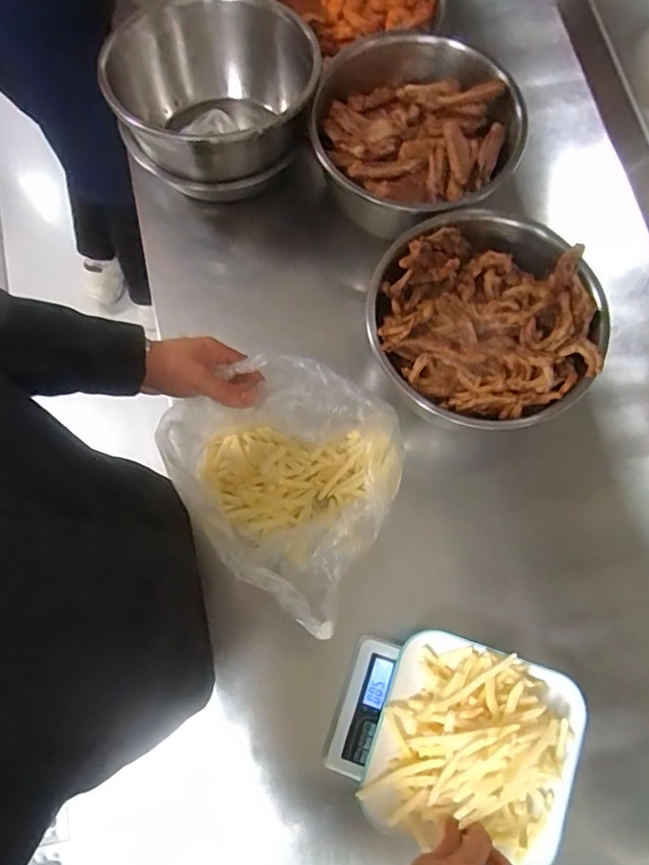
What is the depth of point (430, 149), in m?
0.648
